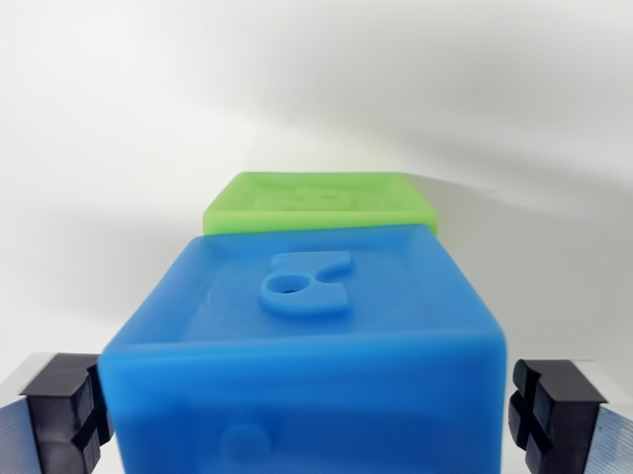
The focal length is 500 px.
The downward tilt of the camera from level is 74 degrees.
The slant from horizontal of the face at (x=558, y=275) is 0 degrees.
